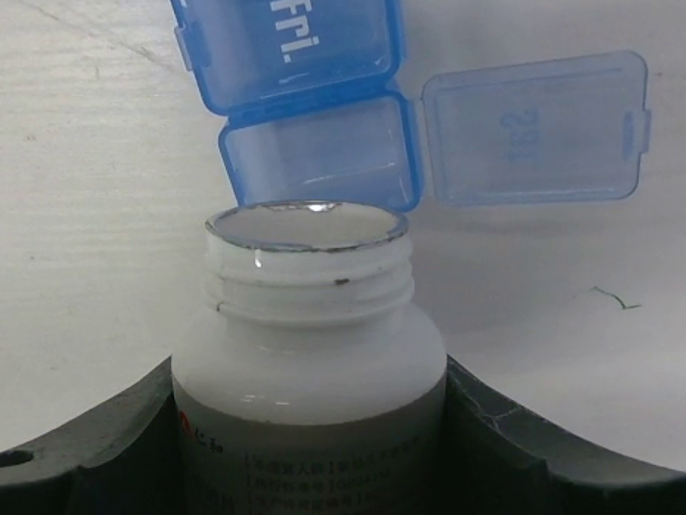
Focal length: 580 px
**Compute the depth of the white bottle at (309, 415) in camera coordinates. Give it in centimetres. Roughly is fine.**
8cm

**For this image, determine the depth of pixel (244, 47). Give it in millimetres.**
106mm

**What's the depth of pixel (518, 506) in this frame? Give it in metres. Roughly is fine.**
0.07m

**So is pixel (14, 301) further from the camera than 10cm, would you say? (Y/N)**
Y

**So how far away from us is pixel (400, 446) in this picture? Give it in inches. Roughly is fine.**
4in

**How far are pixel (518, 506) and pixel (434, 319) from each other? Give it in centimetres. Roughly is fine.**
10cm

